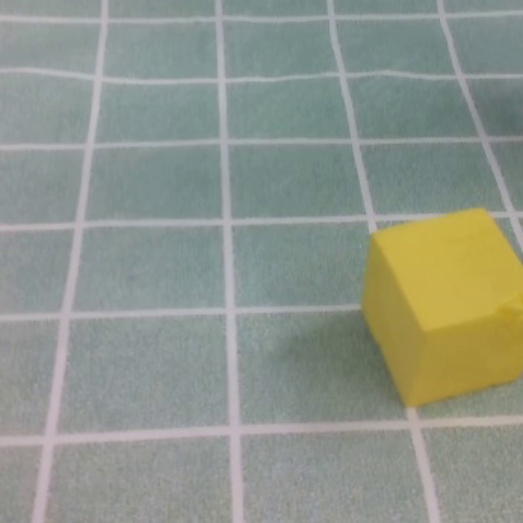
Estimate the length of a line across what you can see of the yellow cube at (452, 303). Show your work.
Physical size ≈ 4.9 cm
Edges: (431, 218), (475, 392)
Apparent size = √((475 - 431)² + (392 - 218)²) = 179 px
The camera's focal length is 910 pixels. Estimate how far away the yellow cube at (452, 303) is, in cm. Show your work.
Depth = focal length · physical size / apparent size = 910 · 4.9 / 179 = 24.9 cm
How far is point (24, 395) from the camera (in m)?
0.25
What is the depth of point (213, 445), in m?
0.24
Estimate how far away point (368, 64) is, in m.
0.37
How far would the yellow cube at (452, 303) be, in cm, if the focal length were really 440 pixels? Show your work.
Depth = focal length · physical size / apparent size = 440 · 4.9 / 179 = 12.0 cm
